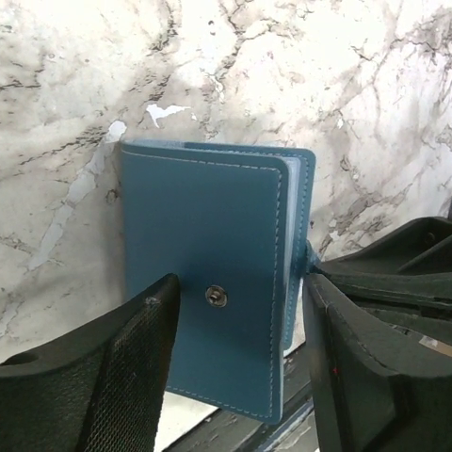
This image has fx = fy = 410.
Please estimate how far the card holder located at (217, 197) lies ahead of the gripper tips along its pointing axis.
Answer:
14 mm
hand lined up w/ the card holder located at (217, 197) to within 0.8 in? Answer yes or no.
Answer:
No
